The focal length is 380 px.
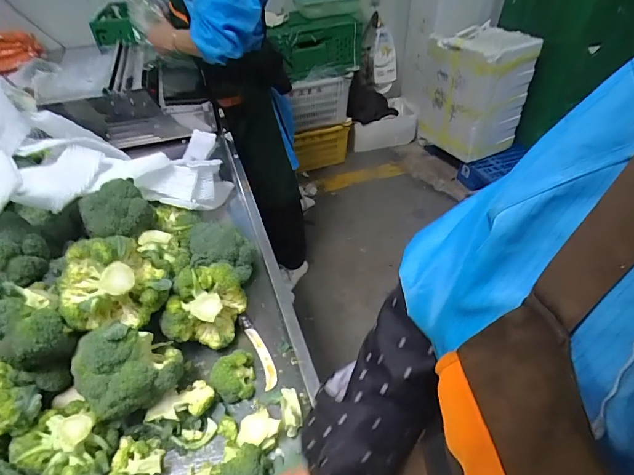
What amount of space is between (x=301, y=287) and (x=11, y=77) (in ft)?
5.08

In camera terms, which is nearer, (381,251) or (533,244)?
(533,244)

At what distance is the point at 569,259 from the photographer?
0.20m

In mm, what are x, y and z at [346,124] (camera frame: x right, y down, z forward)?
(206, -778, 2598)

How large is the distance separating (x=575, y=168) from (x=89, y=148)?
841 mm

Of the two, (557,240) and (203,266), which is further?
(203,266)

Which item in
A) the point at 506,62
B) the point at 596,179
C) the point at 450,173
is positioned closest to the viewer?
the point at 596,179

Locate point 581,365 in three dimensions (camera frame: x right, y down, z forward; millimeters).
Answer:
(132, 64, 188)

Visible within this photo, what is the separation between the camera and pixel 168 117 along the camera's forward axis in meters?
1.20

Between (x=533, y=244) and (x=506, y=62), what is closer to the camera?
(x=533, y=244)

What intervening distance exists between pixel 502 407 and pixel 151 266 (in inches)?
20.03

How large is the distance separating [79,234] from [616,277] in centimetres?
73.5

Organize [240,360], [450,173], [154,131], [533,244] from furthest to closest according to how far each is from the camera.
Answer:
1. [450,173]
2. [154,131]
3. [240,360]
4. [533,244]

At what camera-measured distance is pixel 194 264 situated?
58.4 centimetres

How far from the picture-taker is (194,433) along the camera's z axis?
1.683 feet

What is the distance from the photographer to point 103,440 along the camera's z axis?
1.561ft

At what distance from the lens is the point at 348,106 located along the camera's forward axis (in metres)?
2.51

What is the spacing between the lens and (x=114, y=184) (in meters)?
0.65

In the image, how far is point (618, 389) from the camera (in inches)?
6.27

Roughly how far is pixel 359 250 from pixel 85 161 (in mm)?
1455

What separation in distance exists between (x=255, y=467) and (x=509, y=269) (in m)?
0.37

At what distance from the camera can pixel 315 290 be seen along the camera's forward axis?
5.985ft

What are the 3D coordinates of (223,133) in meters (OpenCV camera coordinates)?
(-0.300, -0.336, 1.213)
